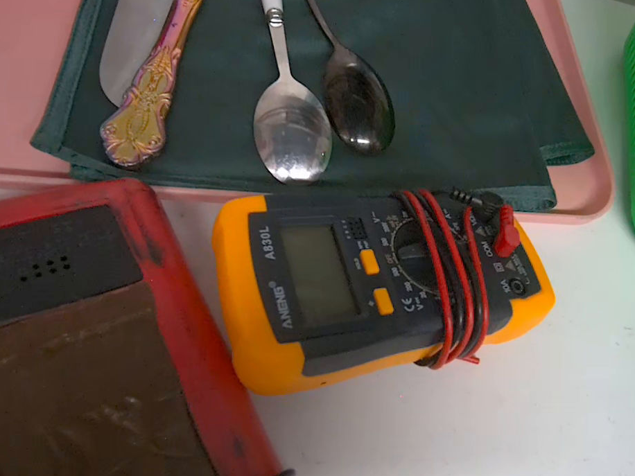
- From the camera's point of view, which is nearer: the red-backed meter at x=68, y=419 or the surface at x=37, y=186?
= red-backed meter at x=68, y=419
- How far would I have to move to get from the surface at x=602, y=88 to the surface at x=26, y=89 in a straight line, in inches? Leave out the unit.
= 13.6
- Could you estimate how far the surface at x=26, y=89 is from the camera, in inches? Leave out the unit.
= 9.6
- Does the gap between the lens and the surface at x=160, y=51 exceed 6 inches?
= Yes.
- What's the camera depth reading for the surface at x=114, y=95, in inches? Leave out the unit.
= 9.7
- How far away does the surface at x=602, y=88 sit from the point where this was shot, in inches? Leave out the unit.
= 12.6
